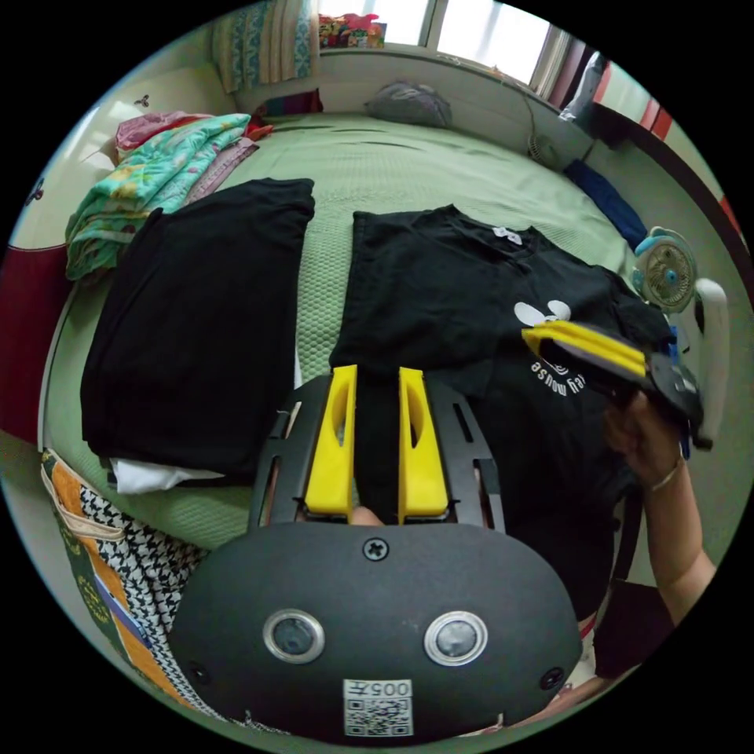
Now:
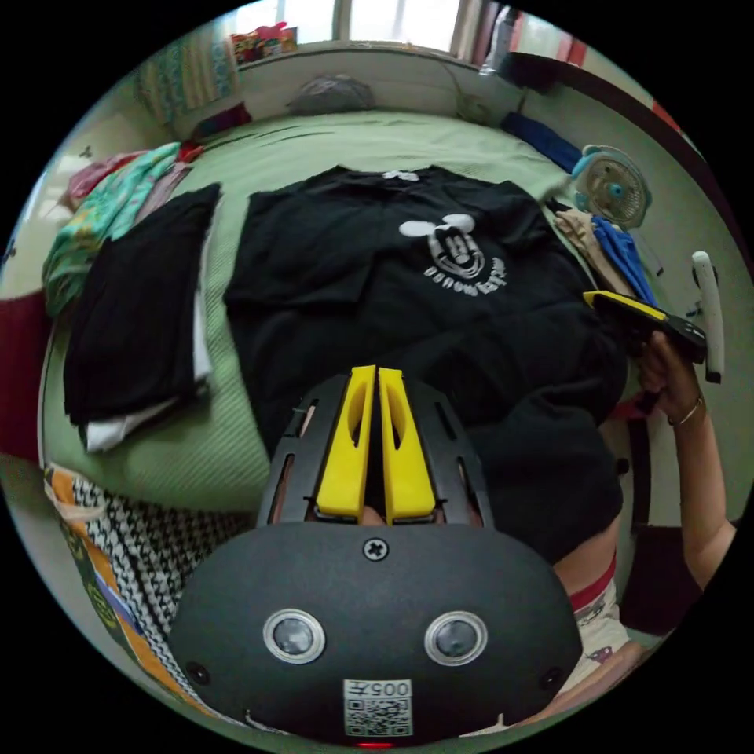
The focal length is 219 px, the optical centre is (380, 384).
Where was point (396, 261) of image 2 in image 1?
[512, 352]
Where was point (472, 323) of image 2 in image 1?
[560, 426]
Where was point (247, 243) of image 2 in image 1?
[361, 285]
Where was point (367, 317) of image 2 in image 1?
[486, 413]
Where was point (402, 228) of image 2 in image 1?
[516, 310]
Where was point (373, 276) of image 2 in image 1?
[493, 366]
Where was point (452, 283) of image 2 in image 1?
[551, 381]
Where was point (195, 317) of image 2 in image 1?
[295, 369]
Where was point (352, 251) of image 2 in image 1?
[477, 332]
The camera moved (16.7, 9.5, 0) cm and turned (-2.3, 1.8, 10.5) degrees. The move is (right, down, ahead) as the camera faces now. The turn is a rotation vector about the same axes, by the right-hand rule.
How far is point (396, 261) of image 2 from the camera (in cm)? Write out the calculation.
In image 1: (512, 352)
Lens distortion: too large to triangulate
Estimated depth ≈ 32.4 cm
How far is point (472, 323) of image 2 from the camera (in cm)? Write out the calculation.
In image 1: (560, 426)
Lens distortion: too large to triangulate
Estimated depth ≈ 30.8 cm
